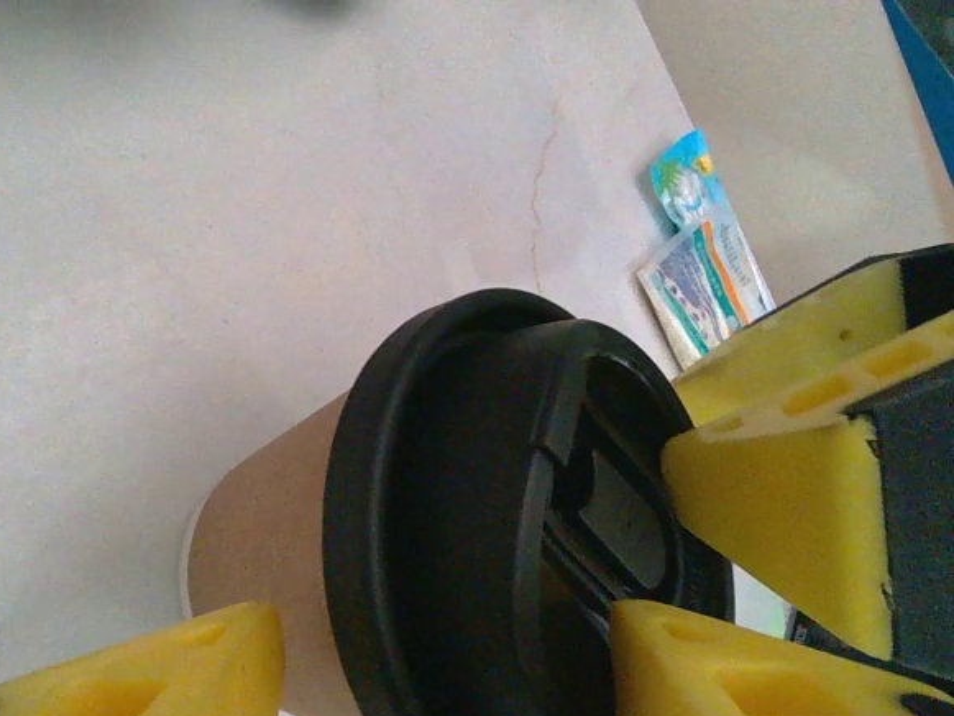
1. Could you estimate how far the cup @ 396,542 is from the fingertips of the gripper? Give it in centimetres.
1.6cm, roughly.
